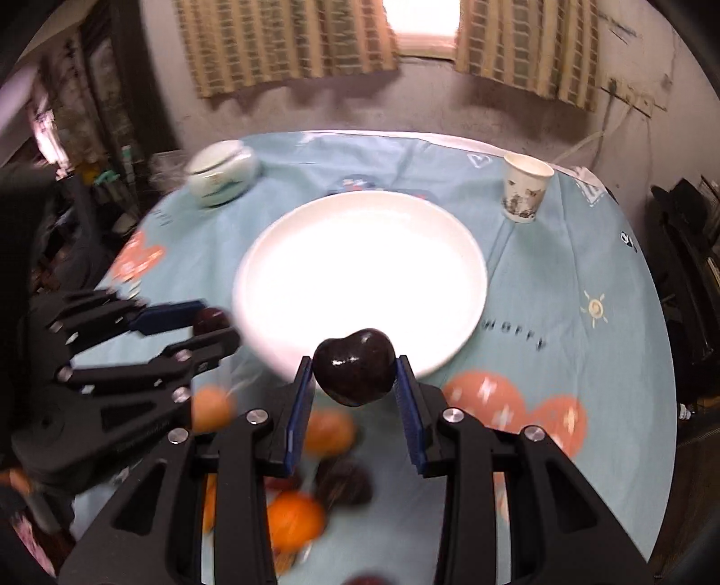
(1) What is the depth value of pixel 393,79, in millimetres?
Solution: Approximately 741 mm.
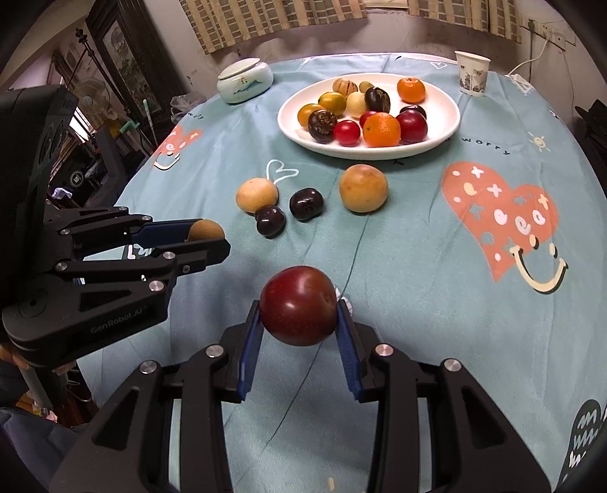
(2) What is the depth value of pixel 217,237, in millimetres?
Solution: Approximately 150 mm.
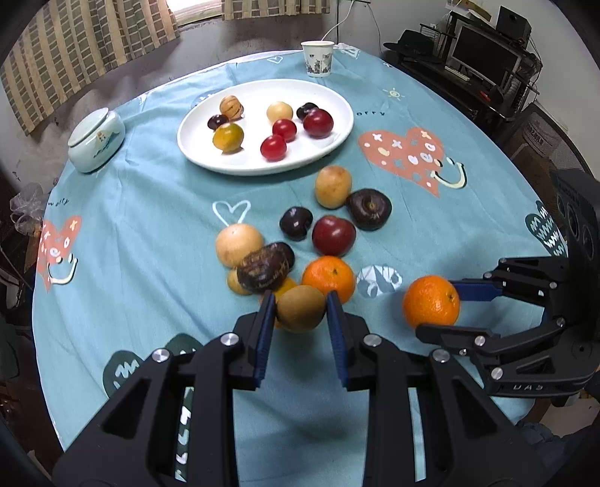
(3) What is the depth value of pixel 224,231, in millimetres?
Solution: Approximately 203 mm.
